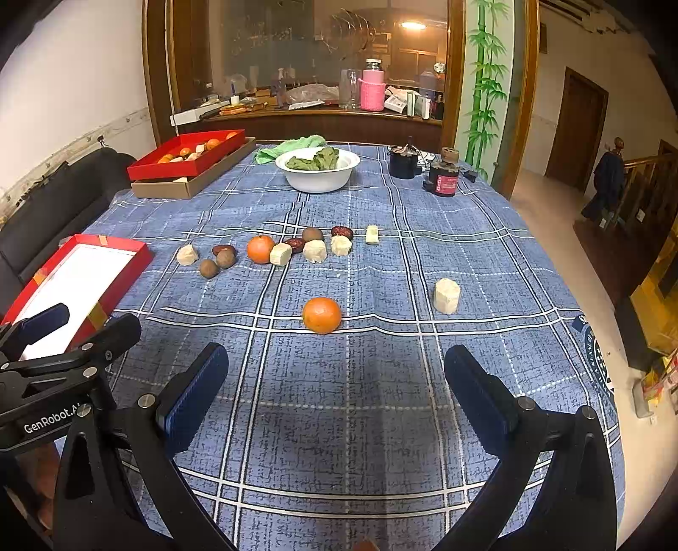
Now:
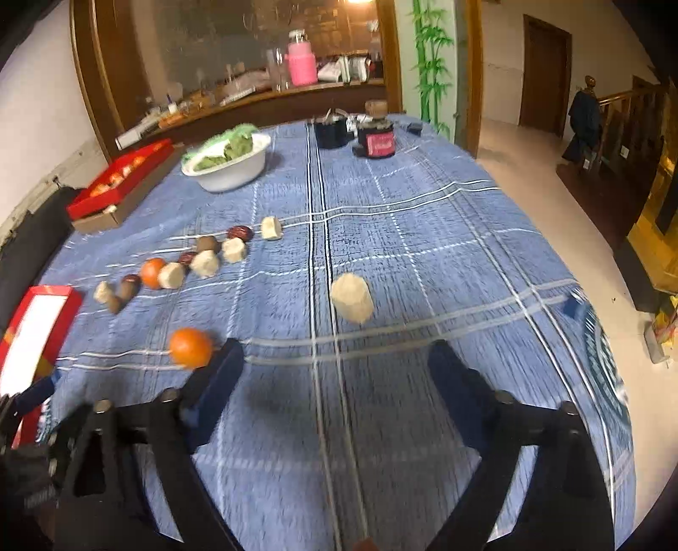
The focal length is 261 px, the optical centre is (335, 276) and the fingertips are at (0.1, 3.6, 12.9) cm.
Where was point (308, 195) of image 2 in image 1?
[393, 214]
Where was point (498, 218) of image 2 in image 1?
[534, 259]
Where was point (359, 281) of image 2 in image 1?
[453, 284]
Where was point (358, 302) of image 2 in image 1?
[454, 297]
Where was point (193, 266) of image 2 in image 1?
[304, 250]
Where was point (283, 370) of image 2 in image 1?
[398, 339]
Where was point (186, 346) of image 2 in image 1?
[327, 312]
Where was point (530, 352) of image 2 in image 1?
[552, 347]
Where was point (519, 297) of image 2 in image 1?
[546, 314]
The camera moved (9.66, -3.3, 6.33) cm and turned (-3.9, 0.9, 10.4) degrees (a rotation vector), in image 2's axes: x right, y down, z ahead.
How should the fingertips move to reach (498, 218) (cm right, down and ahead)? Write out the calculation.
Match in image 1: (534, 259)
Lens distortion: too large to triangulate
Estimated depth ≈ 22.1 cm
Right of the camera ≈ 16.5 cm
Down from the camera ≈ -5.9 cm
From the fingertips = (right, down, depth) - fingertips = (16.5, -5.9, 22.1) - (0.1, 3.6, 12.9) = (16.4, -9.5, 9.2) cm
Is that point where the fingertips would close? no
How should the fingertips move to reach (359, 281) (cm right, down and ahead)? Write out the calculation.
Match in image 1: (453, 284)
Lens distortion: too large to triangulate
Estimated depth ≈ 17.8 cm
Right of the camera = (x - centre x) * depth / focal length = (359 - 335) * 17.8 / 261 = 1.6 cm
Down from the camera = (y - centre y) * depth / focal length = (281 - 276) * 17.8 / 261 = 0.3 cm
From the fingertips = (right, down, depth) - fingertips = (1.6, 0.3, 17.8) - (0.1, 3.6, 12.9) = (1.5, -3.3, 4.9) cm
Is that point where the fingertips would close? no
